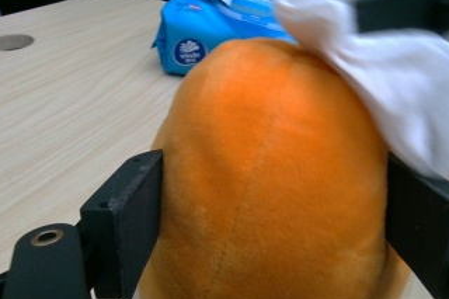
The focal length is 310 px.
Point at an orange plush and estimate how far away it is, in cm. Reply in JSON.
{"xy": [272, 250], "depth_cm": 7.6}
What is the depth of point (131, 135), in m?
0.257
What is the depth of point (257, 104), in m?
0.079
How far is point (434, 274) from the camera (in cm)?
7.1
